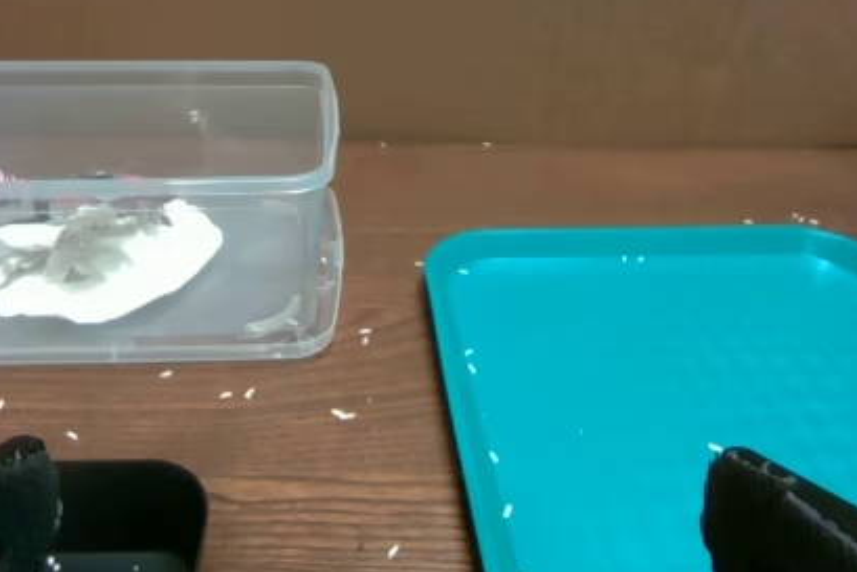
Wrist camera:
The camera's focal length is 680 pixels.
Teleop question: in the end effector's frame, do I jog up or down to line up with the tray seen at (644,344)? Shift down.
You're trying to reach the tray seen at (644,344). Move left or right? Right for the tray seen at (644,344).
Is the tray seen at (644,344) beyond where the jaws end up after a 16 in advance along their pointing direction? no
